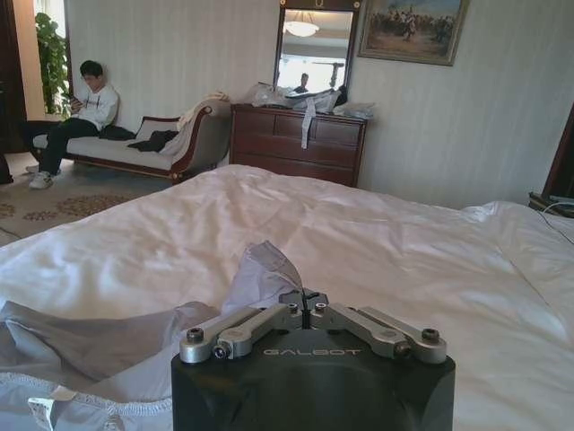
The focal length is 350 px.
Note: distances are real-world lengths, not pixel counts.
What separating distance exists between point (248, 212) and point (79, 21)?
403.3cm

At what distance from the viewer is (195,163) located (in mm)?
3125

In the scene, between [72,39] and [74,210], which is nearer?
[74,210]

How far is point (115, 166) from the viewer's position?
10.671 feet

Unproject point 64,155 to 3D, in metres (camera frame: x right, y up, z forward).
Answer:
(-2.090, 0.595, 3.335)

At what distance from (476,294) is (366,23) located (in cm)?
302.9

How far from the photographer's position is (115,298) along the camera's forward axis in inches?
21.60

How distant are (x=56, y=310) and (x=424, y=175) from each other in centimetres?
326.5

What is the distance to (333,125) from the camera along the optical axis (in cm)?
289.5

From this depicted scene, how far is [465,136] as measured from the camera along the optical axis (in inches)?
121.95

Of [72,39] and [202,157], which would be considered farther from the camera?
[72,39]

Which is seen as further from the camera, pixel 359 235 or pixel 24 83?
pixel 24 83

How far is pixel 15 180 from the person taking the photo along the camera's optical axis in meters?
3.266

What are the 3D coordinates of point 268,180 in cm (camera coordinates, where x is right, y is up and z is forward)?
(-5.9, 16.2, 150.2)

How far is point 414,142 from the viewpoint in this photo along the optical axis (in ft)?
10.559

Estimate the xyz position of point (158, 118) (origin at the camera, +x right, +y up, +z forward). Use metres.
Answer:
(-1.356, 1.091, 3.824)

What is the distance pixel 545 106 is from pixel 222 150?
287.8cm

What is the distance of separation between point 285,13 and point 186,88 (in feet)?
4.076

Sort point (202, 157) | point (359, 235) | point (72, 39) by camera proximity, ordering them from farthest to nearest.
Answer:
point (72, 39) > point (202, 157) > point (359, 235)

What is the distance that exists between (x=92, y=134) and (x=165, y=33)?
128.7cm

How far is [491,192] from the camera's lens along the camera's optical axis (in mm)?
3154

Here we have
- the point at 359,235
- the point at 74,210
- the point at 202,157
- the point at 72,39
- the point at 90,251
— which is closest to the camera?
the point at 90,251

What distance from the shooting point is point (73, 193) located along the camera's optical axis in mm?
3077
